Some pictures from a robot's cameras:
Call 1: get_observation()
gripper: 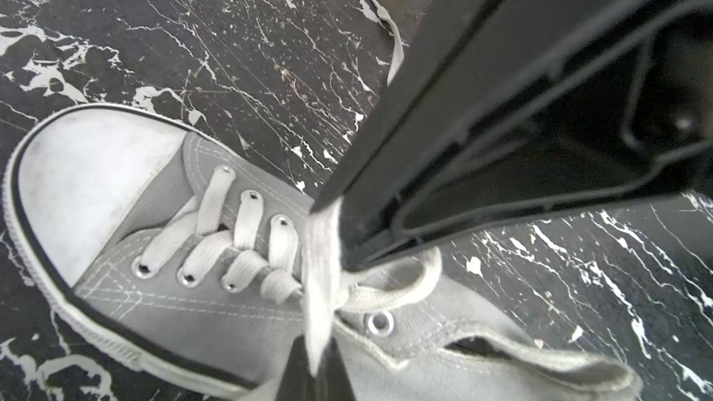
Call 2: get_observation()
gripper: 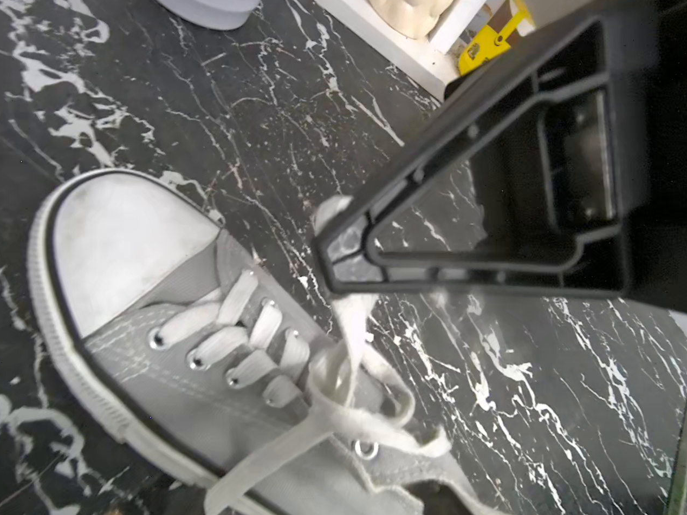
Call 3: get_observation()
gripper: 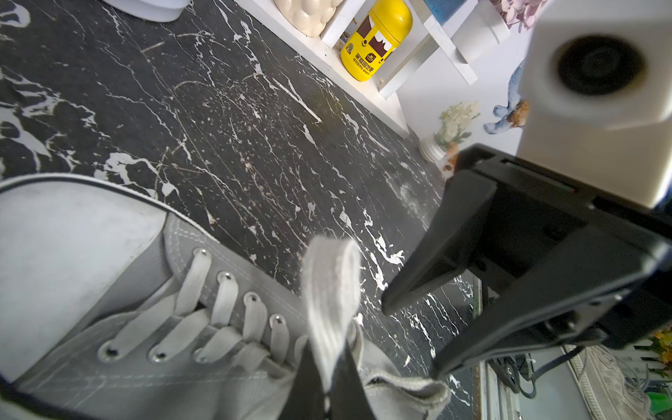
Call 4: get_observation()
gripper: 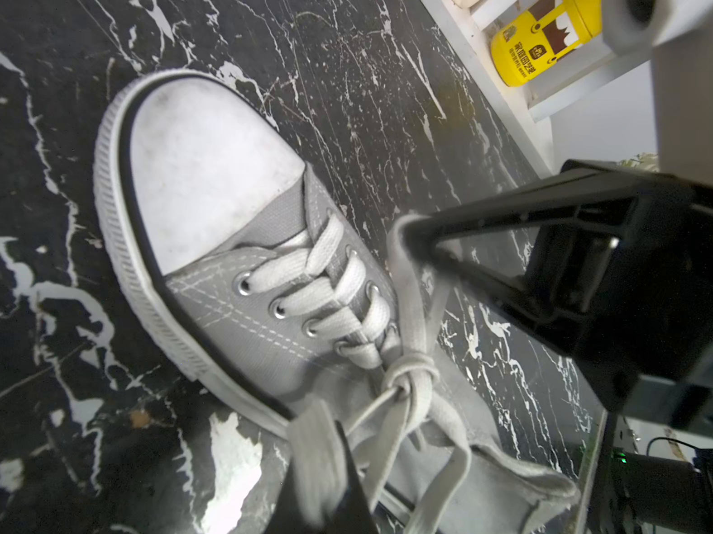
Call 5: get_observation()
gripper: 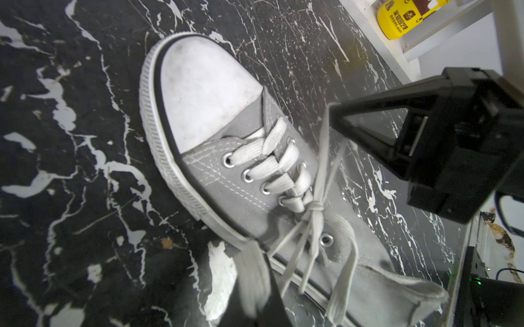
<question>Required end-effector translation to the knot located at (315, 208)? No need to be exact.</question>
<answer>Shift 41 mm to the right, 3 mm up and 35 mm forward.</answer>
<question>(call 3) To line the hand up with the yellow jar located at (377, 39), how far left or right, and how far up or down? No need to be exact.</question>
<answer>Slide 79 mm to the right and 140 mm up.</answer>
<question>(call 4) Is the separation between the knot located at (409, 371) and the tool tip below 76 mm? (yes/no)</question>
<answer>Yes</answer>
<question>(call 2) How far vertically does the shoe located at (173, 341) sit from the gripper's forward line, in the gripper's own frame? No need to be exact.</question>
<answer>Offset is 13 mm up.</answer>
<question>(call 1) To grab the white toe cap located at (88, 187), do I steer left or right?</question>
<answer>Should be left.</answer>
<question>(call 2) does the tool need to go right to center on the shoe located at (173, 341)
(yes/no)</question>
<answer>No</answer>
